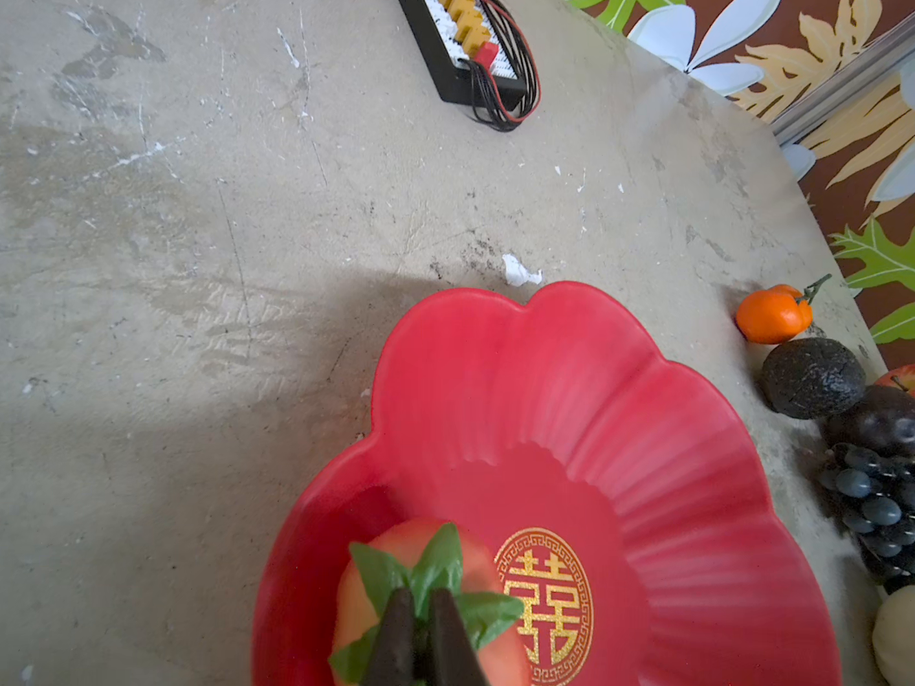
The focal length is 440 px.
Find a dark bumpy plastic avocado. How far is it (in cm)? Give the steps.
Position in the image: (812, 378)
Opposite edges: (812, 338), (812, 417)
Size in the image = 417 - 338 = 79 px
True size ≈ 5.4 cm
Depth = focal length * true size / size in the image = 440 * 5.4 / 79 = 30.1 cm
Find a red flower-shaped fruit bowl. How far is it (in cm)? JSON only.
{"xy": [545, 437], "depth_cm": 22.4}
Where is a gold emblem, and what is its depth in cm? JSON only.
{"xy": [540, 569], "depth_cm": 20.0}
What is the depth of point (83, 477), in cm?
13.8
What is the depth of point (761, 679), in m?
0.200
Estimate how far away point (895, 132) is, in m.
0.572
